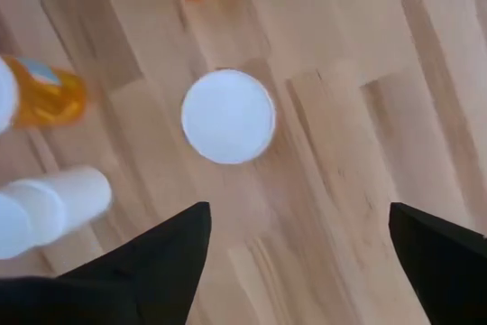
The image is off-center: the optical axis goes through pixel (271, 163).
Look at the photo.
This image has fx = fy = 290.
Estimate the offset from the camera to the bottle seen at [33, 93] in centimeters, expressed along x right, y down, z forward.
-13.2, -3.8, 15.7
